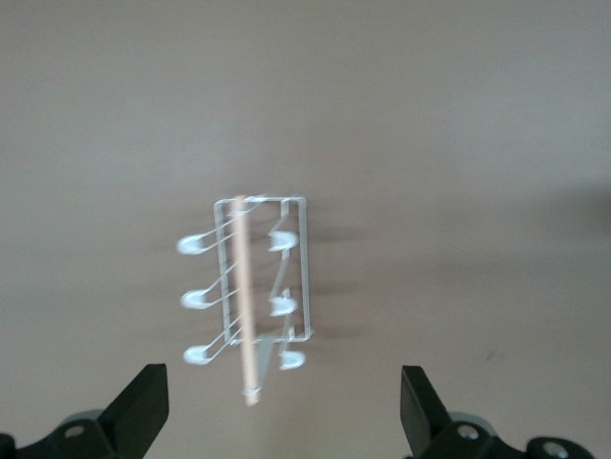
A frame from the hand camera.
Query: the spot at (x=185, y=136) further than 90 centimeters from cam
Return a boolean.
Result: false
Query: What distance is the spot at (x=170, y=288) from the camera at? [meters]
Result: roughly 0.637 meters
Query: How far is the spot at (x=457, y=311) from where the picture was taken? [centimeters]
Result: roughly 62.5 centimeters
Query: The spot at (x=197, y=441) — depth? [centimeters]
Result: roughly 67.4 centimeters
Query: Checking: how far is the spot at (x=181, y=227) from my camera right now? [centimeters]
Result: roughly 62.3 centimeters
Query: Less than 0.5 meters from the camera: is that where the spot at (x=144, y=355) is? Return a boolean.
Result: false
